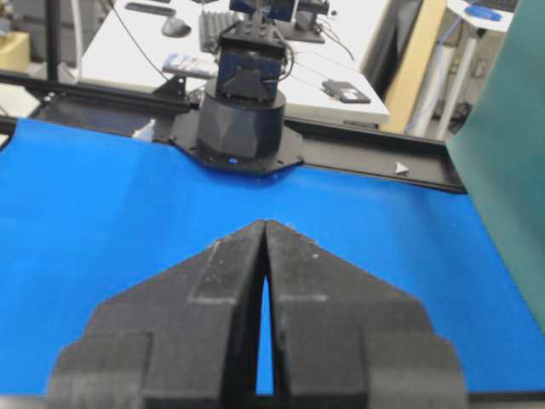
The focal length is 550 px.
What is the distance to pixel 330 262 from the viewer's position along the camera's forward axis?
0.368 feet

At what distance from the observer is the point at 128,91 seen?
90.3 centimetres

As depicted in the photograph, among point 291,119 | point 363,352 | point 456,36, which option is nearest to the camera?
point 363,352

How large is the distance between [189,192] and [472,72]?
2.107 m

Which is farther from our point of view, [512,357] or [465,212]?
[465,212]

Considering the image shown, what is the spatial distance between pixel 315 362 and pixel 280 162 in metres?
0.714

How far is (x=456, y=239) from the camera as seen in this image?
2.403 feet

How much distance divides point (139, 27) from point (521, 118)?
909 millimetres

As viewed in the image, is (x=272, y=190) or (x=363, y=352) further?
(x=272, y=190)

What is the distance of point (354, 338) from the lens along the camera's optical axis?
79 mm

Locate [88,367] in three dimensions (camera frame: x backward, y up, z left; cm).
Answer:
(-7.9, -2.2, 2.6)

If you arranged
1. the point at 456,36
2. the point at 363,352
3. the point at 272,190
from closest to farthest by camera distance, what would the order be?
the point at 363,352 → the point at 272,190 → the point at 456,36

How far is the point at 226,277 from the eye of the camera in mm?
104

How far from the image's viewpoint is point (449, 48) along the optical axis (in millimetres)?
2290

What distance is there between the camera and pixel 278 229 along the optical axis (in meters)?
0.143

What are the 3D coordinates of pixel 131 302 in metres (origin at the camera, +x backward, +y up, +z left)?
(-0.090, -0.015, 0.022)

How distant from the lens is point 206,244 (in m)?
0.634

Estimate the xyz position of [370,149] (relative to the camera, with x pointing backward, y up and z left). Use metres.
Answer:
(-0.913, 0.103, -0.167)

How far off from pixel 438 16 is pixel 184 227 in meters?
1.929

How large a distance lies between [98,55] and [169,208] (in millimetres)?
579

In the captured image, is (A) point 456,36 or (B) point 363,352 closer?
(B) point 363,352

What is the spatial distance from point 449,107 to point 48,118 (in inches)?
70.13

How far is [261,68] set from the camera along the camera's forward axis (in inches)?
29.78
